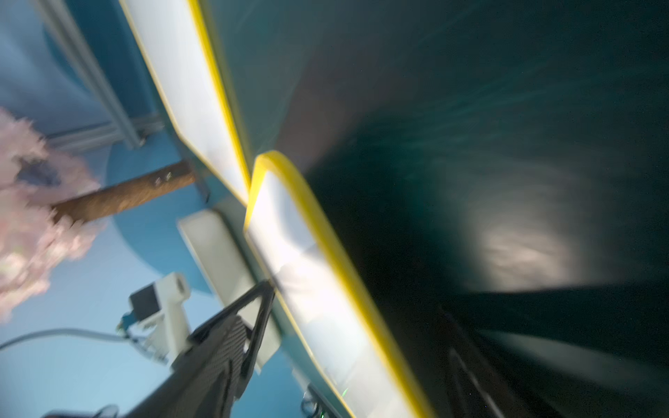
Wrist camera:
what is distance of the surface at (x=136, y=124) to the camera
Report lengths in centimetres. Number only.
60.2

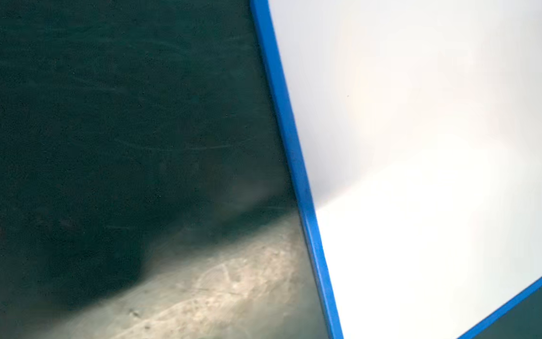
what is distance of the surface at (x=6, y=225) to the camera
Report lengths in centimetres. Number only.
11.2

